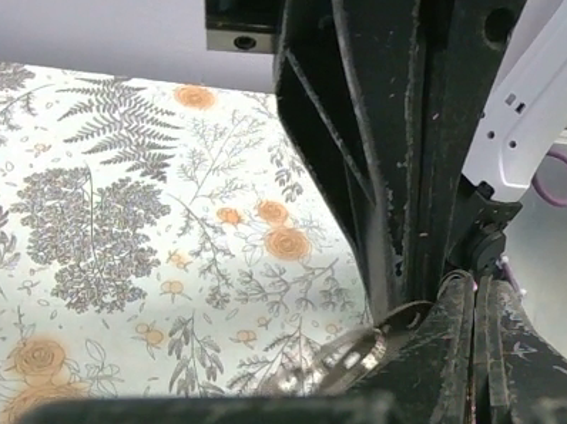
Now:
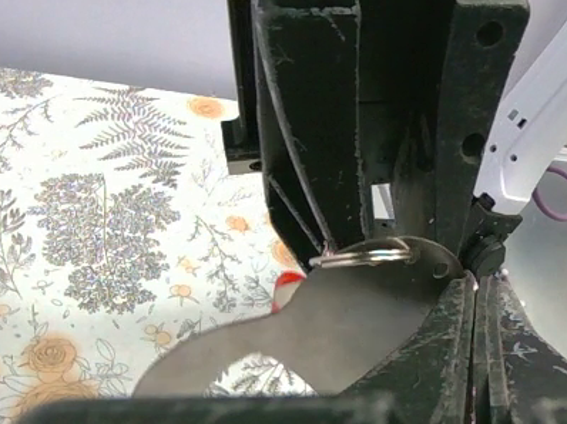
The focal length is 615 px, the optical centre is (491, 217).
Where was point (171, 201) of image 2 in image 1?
[160, 194]
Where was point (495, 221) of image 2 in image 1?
[494, 209]
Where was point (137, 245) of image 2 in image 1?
[126, 241]
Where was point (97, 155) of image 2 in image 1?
[82, 149]
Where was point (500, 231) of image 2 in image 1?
[500, 219]
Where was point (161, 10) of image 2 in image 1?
out of view
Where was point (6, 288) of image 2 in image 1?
out of view
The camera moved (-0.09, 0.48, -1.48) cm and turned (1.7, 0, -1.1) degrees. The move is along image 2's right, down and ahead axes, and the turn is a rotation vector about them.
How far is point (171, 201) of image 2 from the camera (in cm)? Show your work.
In image 1: (160, 194)
Lens distortion: small
Without the rotation = (160, 194) rotated by (-1.7, 0, 1.1) degrees = (161, 206)
Parallax in x = 161 - 171 = -10 px
Pixels from centre = 161 - 491 = -330 px
Depth = (focal length × move right - pixels from centre × move ahead) / parallax = (615 × (-0.09) - (-330) × (-1.48)) / (-10) = (-55.35 - 488.4) / (-10) = -543.75 / (-10) = 54.4 cm
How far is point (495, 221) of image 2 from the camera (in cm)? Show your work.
In image 1: (494, 209)
Lens distortion: small
Without the rotation = (494, 209) rotated by (-1.7, 0, 1.1) degrees = (494, 227)
Parallax in y = 227 - 221 = 6 px, too small to triangulate
Depth by eye ≈ 48.4 cm
